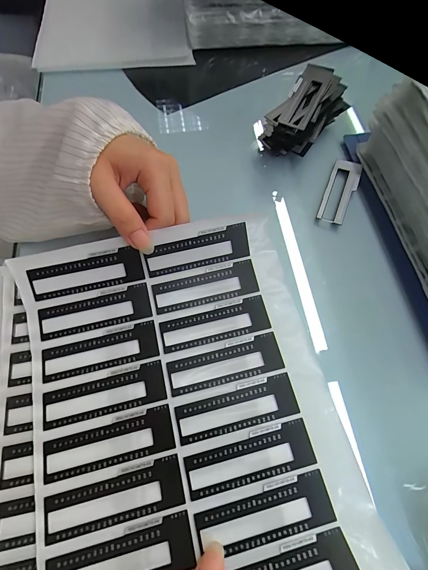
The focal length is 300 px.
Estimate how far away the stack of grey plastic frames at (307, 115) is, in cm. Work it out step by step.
Opposite edges: (333, 69), (260, 151)
Actual span ≈ 11.6 cm
Apparent span = sqrt((333 - 260)^2 + (151 - 69)^2) = 110 px
Distance from the camera = focal length * actual span / apparent span = 300 * 11.6 / 110 = 31.6 cm
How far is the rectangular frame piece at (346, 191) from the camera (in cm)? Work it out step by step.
Opposite edges: (350, 161), (329, 223)
Actual span ≈ 6.8 cm
Apparent span = sqrt((350 - 329)^2 + (223 - 161)^2) = 65 px
Distance from the camera = focal length * actual span / apparent span = 300 * 6.8 / 65 = 31.4 cm
